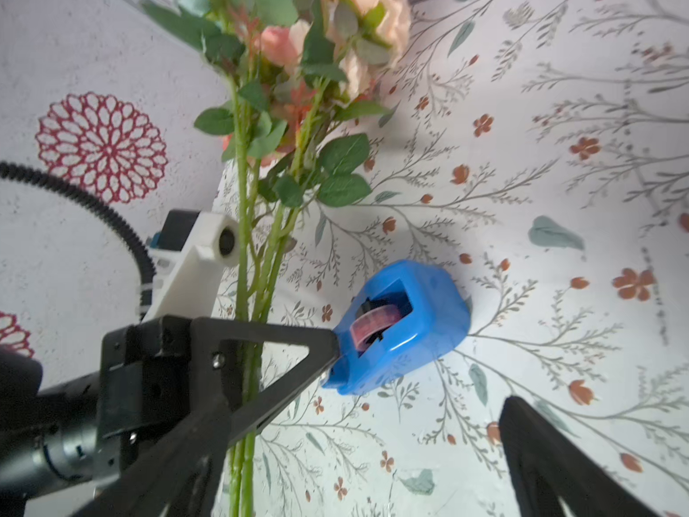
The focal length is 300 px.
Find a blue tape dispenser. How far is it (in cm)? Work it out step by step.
Location: (406, 320)
Edges: (363, 287), (408, 371)
Apparent size = sqrt((408 - 363)^2 + (371 - 287)^2) = 95 px
Actual size ≈ 6.3 cm
Depth = focal length * actual size / apparent size = 300 * 6.3 / 95 = 19.9 cm
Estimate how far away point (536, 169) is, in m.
0.20
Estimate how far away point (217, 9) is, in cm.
20.3
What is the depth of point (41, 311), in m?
0.49
